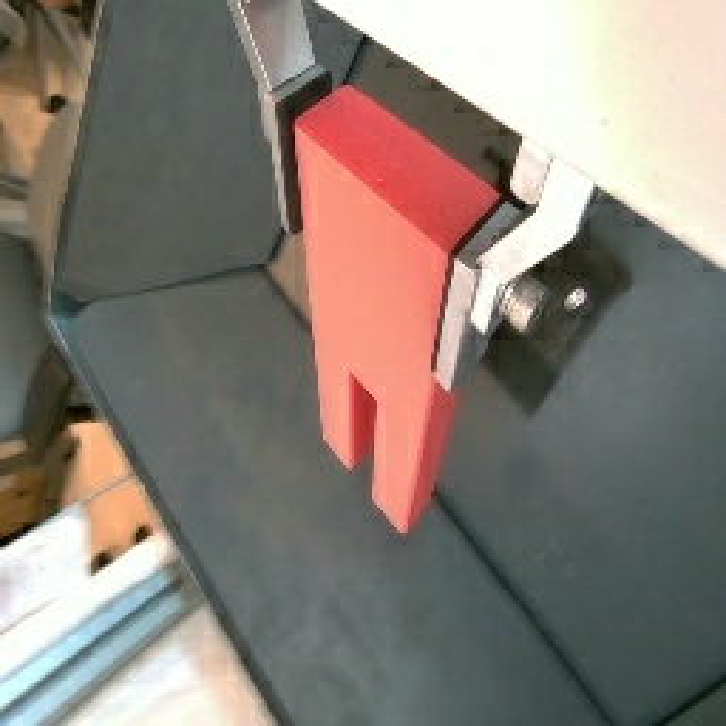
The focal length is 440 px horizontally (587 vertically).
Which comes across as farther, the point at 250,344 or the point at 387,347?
the point at 250,344

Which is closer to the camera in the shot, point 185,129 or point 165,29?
point 165,29

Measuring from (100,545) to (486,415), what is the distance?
283.2 centimetres

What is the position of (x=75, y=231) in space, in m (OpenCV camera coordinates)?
(-0.301, -0.106, 0.472)

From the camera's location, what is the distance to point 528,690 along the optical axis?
38.7 centimetres

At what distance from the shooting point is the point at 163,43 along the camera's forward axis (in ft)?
1.322

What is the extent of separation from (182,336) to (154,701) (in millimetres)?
278

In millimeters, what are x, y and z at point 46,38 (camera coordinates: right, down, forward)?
(-1260, -997, 1795)

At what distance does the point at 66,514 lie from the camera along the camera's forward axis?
1.256ft

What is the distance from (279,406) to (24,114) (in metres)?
2.274

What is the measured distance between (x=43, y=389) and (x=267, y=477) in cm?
65.6

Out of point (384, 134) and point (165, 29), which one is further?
point (165, 29)

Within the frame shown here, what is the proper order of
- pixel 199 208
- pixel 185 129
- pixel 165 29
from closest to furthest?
pixel 165 29
pixel 185 129
pixel 199 208

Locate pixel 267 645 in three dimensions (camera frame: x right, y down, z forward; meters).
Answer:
(-0.079, 0.192, 0.399)

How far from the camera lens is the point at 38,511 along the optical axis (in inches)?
99.83

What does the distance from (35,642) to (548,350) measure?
479mm

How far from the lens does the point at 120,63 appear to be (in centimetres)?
40.6

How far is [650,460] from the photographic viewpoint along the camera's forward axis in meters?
0.346

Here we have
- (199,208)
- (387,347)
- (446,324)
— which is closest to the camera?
(446,324)

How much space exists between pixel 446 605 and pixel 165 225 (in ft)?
1.348

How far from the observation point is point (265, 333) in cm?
49.5

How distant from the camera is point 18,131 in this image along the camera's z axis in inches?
80.15

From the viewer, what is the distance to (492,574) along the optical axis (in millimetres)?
418
